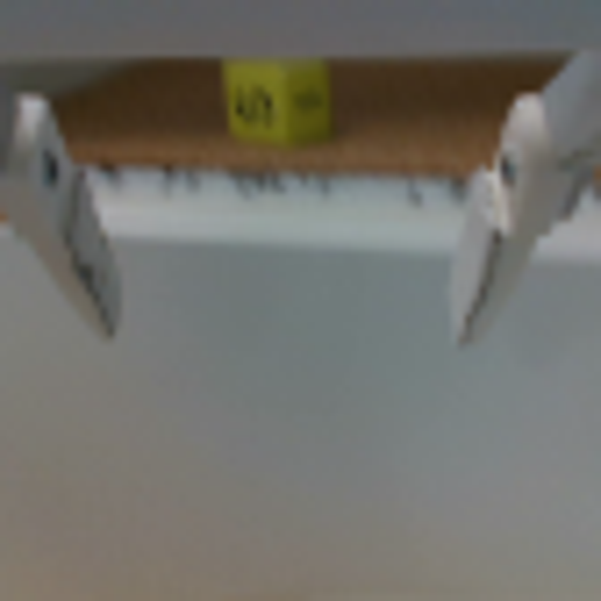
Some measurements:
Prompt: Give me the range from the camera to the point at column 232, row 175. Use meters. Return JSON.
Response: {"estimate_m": 0.333}

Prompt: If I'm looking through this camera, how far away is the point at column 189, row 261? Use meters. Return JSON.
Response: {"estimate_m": 0.300}

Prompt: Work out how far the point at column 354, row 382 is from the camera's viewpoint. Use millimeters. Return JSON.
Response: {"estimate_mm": 311}

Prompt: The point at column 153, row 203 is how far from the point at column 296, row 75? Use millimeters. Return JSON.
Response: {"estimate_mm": 88}

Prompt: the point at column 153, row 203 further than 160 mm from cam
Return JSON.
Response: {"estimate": true}

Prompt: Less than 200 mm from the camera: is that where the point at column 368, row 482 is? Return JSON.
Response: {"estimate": false}

